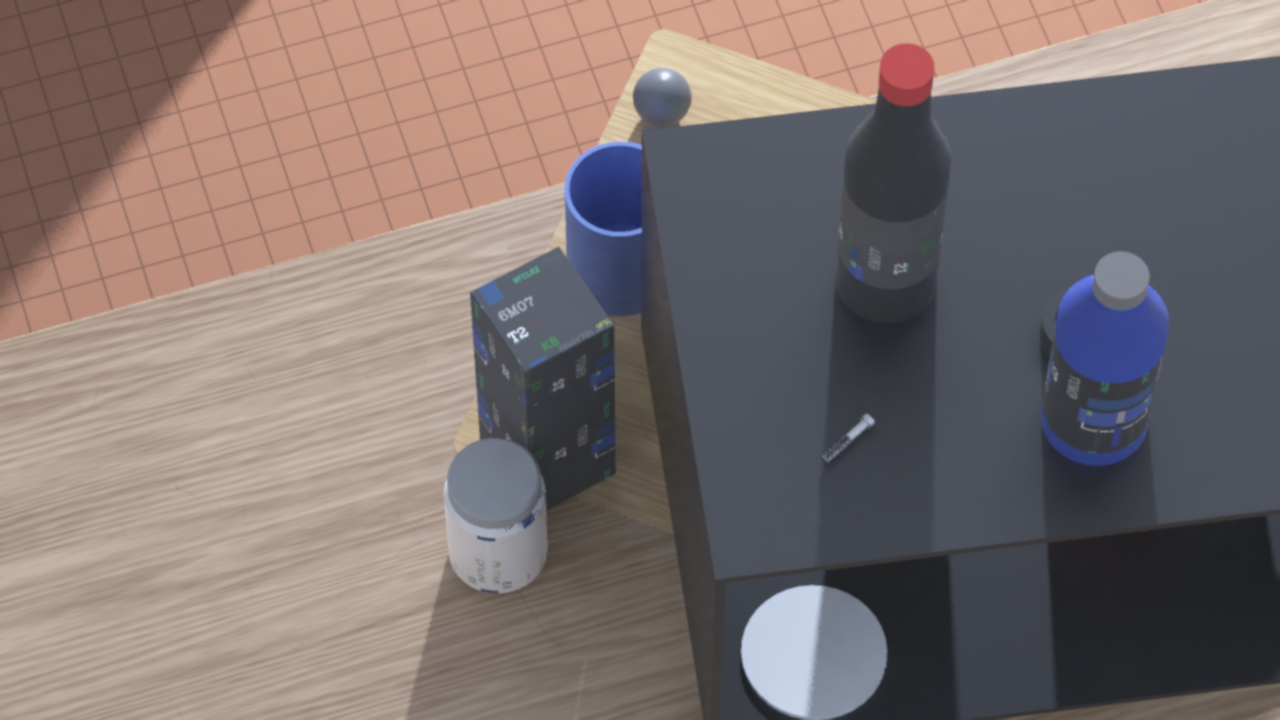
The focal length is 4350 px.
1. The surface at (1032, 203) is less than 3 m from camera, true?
Yes
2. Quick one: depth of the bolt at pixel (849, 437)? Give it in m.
2.5 m
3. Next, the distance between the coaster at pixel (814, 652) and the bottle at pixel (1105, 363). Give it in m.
0.4 m
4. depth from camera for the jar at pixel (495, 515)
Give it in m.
2.7 m
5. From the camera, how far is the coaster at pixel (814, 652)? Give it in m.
2.7 m
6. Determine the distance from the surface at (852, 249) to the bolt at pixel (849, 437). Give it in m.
0.1 m
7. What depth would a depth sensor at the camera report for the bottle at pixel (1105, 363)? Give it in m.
2.4 m
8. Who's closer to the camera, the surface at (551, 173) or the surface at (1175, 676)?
The surface at (1175, 676)
